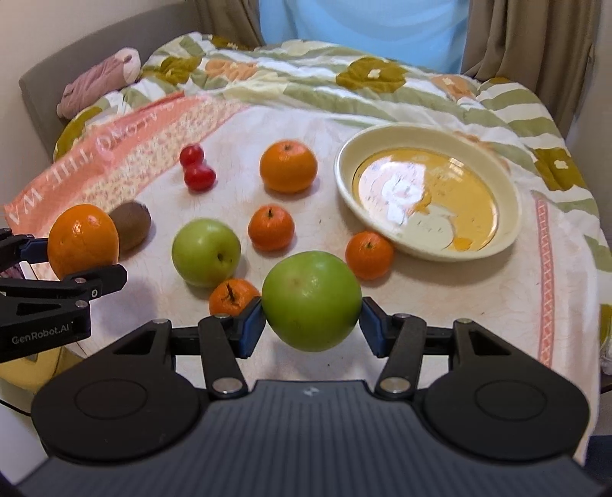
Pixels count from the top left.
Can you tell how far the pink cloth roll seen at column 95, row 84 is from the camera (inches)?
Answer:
It's 29.9in away.
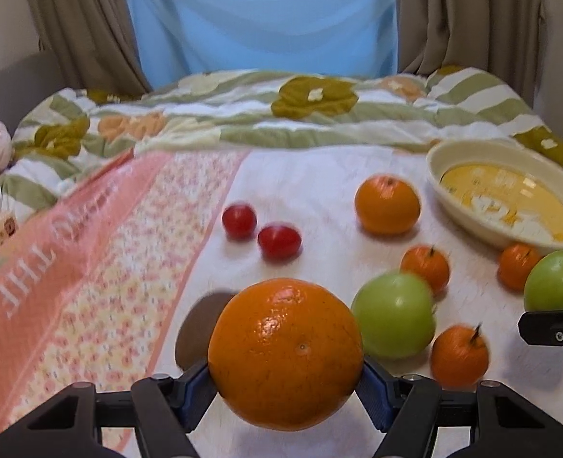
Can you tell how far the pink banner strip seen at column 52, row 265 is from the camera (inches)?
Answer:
It's 11.1in away.
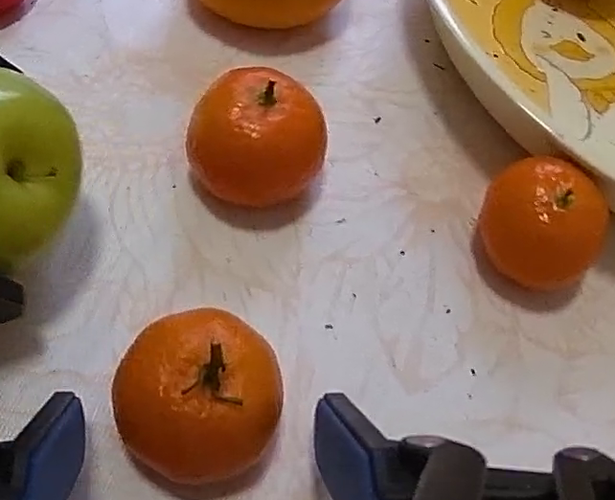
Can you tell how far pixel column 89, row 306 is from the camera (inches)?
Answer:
It's 7.0in away.
